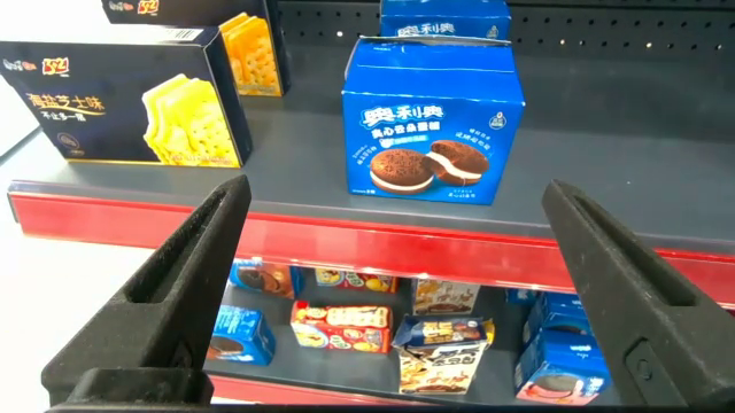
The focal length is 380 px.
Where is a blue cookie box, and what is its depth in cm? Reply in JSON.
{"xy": [411, 17], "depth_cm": 26.2}
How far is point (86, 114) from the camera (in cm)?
26.4
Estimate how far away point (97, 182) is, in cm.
27.8
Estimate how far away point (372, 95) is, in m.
0.21
